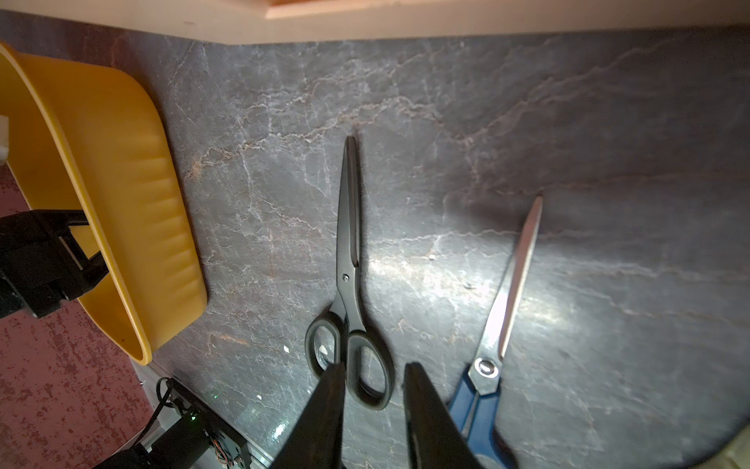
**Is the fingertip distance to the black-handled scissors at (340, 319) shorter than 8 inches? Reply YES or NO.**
YES

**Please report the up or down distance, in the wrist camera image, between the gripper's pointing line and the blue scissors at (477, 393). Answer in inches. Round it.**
down by 2 inches

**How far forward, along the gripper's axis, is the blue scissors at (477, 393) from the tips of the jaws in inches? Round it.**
1 inch

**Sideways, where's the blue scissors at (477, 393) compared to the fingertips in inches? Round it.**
right by 2 inches

